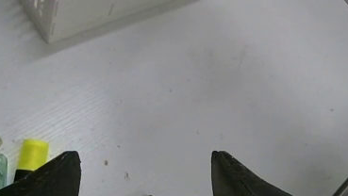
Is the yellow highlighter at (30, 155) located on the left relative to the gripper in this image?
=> Yep.
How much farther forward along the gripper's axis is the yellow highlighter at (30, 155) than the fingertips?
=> Approx. 117 mm.
